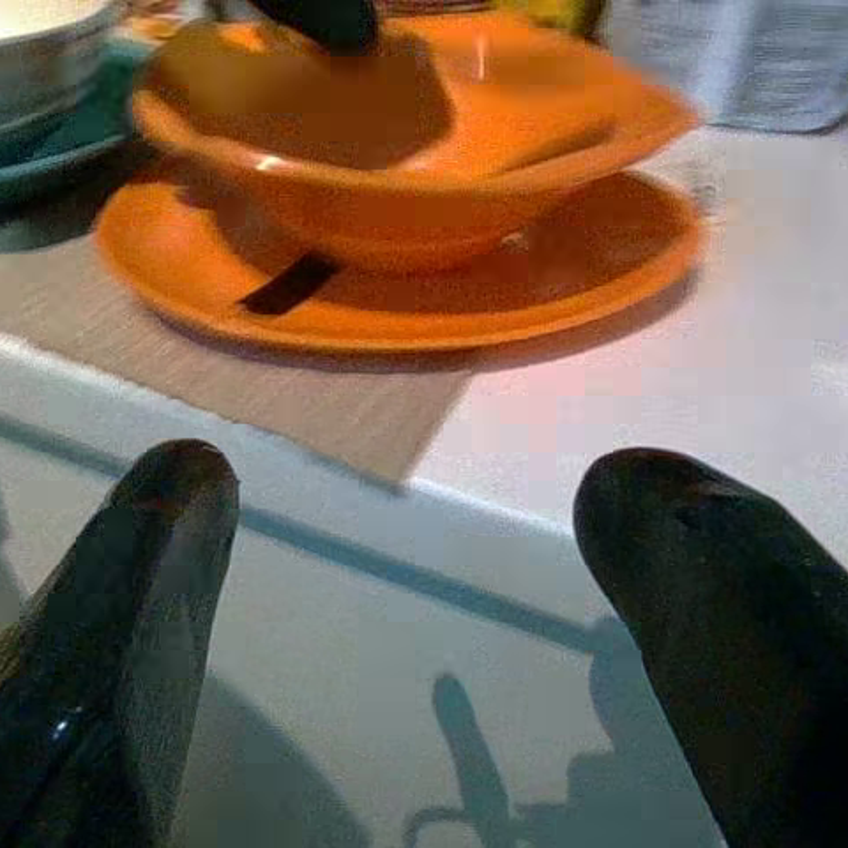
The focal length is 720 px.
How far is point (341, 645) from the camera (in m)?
0.27
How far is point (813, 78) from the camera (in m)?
0.37
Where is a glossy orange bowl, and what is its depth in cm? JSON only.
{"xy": [403, 158], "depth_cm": 31.1}
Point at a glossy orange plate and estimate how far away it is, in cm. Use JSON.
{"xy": [179, 237], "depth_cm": 27.1}
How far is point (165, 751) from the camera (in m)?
0.07
